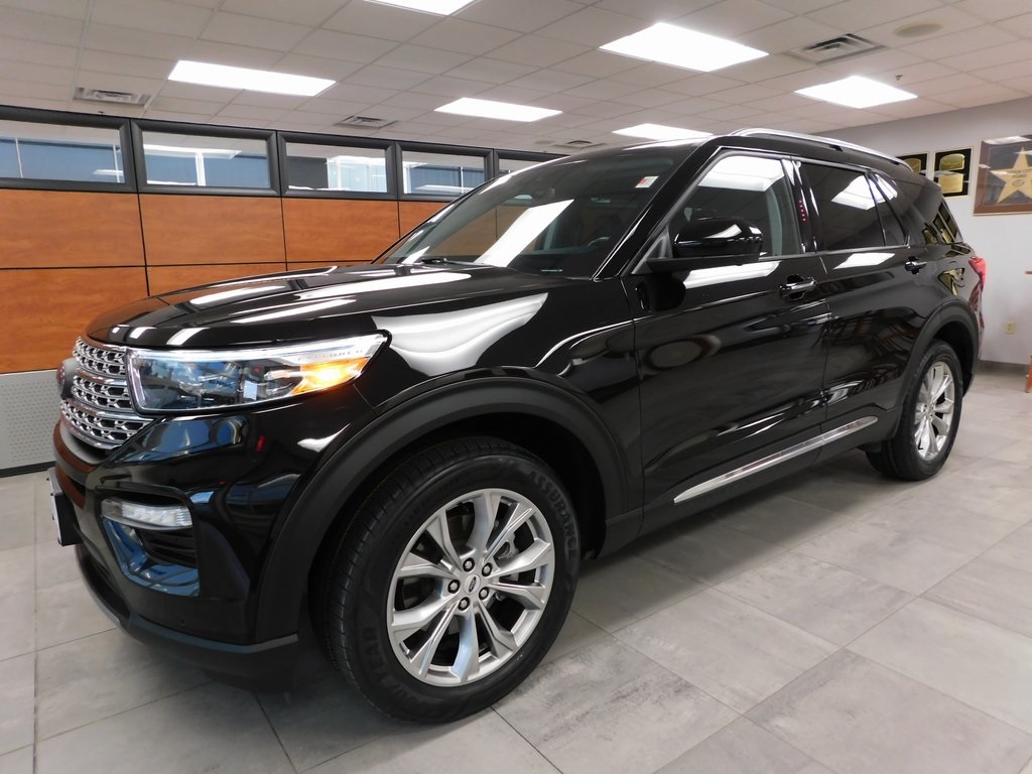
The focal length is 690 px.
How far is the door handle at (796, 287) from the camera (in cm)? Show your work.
Opposite edges: (781, 287), (816, 287)
Real size ≈ 13.3 cm
Size in the image = 816 - 781 = 35 px
Depth = focal length × real size / size in the image = 690 × 13.3 / 35 = 262.2 cm
